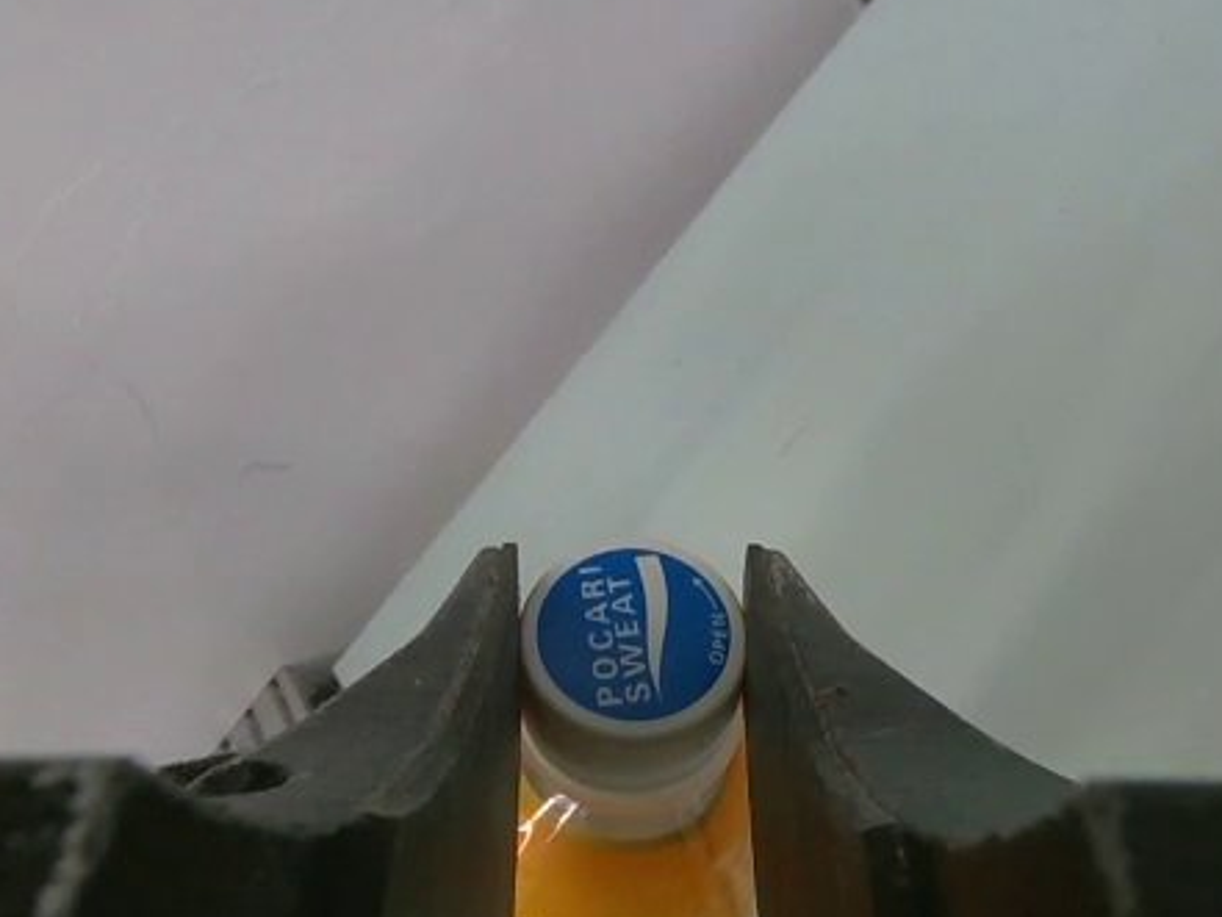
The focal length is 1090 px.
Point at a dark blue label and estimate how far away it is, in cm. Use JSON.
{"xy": [633, 624], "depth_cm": 12.2}
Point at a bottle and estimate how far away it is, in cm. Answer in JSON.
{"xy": [611, 707], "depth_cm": 11.6}
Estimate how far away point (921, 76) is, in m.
0.737
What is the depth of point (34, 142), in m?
0.649
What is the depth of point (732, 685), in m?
0.095
